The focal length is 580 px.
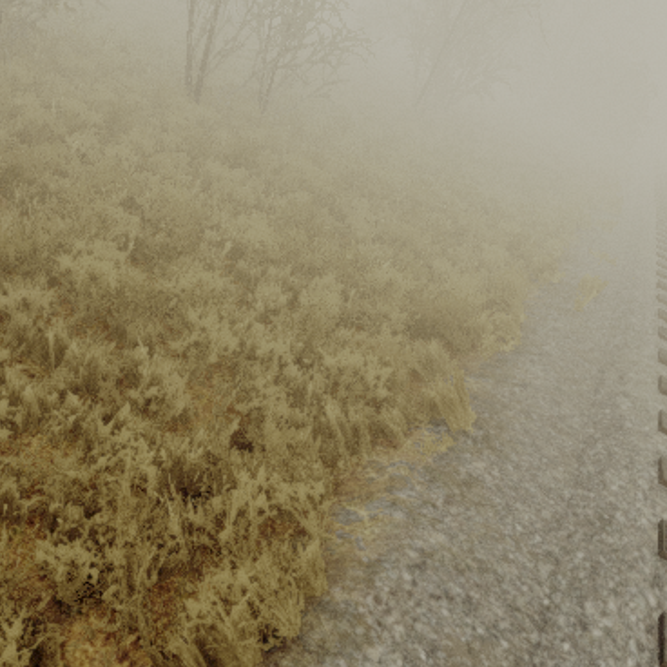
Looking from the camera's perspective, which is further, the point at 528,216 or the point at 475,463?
the point at 528,216

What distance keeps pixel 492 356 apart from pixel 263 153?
19.0ft

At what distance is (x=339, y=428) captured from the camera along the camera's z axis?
4.78 m

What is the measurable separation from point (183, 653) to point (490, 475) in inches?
108

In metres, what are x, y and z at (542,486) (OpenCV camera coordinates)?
(1.57, 1.14, 4.79)

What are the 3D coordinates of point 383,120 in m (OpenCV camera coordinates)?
(1.48, -6.62, 17.59)

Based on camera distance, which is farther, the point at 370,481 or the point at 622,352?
the point at 622,352

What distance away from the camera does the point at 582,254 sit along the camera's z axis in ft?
39.8

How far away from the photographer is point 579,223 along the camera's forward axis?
1447 centimetres

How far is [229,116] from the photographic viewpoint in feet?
39.8

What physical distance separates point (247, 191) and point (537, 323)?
4352 mm

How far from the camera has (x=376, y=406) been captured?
5.62 meters

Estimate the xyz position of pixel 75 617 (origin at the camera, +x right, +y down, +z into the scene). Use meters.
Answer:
(-1.38, 1.48, 3.09)

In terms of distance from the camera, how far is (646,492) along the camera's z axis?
5012mm

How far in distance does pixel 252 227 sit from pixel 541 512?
421 centimetres

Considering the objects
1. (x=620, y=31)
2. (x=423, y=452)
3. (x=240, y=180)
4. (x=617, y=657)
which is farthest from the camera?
(x=620, y=31)

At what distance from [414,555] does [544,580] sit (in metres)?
0.90

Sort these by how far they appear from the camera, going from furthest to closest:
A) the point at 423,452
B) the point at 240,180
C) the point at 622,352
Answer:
the point at 240,180 > the point at 622,352 > the point at 423,452

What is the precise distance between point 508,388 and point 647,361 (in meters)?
2.62

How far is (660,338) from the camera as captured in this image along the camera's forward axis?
8555mm

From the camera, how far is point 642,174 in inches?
1271

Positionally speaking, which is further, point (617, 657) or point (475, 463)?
point (475, 463)
